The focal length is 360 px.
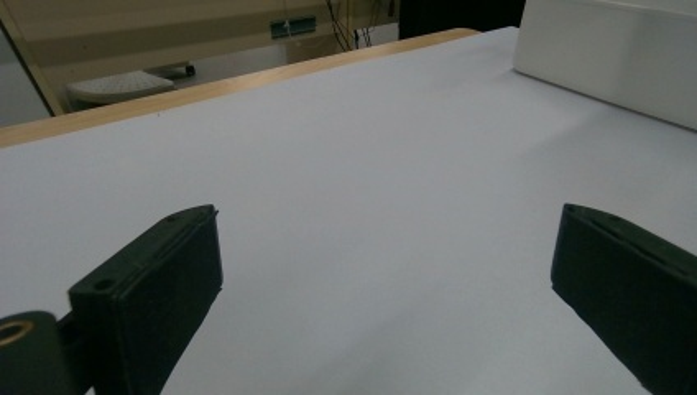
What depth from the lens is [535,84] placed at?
16.81 inches

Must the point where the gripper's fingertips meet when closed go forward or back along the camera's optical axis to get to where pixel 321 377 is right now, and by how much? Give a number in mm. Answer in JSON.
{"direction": "forward", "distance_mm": 41}

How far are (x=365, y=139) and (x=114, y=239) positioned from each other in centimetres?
20.3

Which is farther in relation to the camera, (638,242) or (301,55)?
(301,55)

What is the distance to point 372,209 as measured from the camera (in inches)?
9.55

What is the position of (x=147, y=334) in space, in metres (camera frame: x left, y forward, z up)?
(0.036, 0.063, -0.025)

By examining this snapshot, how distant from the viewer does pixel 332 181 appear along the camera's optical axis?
0.266 m

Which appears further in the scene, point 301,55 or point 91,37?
point 301,55

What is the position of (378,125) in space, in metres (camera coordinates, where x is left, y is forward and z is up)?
(-0.030, 0.336, 0.066)

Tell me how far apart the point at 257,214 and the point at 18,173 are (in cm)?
19.2

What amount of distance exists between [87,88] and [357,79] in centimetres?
169.2

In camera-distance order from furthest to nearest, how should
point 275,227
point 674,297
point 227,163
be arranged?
point 227,163 > point 275,227 > point 674,297

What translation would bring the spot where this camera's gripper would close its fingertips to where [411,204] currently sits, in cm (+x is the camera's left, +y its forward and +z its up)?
(-3.4, 13.5, 0.1)

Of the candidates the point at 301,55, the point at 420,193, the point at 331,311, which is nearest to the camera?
the point at 331,311

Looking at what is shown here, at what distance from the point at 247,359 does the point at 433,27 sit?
4.571ft

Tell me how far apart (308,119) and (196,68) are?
1.984 m

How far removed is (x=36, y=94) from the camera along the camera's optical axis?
1.072 meters

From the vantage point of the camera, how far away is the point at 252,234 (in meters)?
0.221

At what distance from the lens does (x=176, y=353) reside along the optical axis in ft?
0.236

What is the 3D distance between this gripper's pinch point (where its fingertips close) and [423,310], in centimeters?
9.1

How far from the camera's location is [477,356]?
163 millimetres

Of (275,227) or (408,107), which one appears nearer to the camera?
(275,227)

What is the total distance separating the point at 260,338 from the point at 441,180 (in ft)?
0.563

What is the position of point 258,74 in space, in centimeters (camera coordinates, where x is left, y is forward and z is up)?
(12.1, 48.5, 16.6)

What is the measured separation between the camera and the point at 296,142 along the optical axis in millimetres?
309

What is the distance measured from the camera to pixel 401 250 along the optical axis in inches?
8.41

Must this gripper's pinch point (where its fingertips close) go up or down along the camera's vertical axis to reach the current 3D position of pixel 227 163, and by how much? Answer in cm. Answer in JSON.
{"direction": "up", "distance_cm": 3.2}
